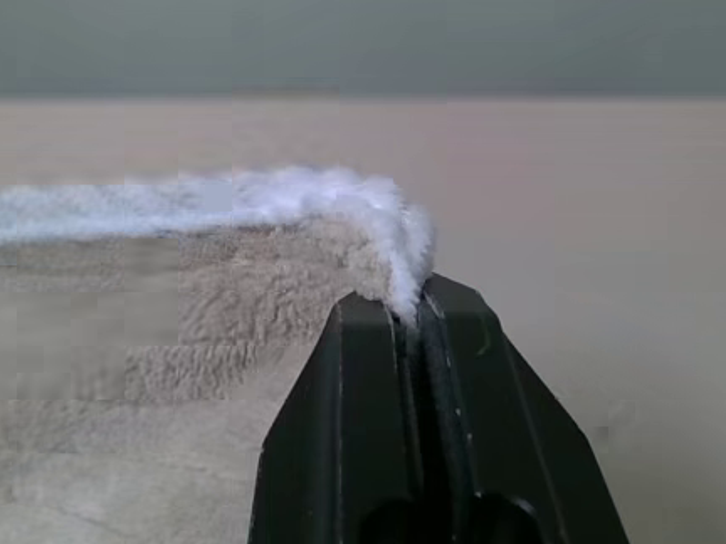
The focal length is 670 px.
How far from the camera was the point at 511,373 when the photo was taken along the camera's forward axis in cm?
7.3

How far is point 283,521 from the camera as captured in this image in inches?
2.37

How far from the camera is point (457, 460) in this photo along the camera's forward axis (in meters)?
0.07

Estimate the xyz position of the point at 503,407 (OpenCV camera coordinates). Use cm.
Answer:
(1.4, 1.4, 6.9)

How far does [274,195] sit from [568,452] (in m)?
0.06

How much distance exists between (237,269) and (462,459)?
5.6 centimetres

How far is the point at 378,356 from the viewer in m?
0.07

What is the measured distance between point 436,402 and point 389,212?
0.136 feet

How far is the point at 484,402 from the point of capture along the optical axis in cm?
6.9

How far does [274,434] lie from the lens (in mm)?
69

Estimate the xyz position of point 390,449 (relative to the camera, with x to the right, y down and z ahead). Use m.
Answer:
(0.003, 0.017, 0.064)

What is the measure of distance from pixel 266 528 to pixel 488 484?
0.068 feet

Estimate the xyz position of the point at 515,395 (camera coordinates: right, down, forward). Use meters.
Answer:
(0.016, 0.013, 0.070)

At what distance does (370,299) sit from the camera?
0.291ft

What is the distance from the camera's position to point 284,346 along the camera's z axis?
10.9cm

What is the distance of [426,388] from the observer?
3.07 inches
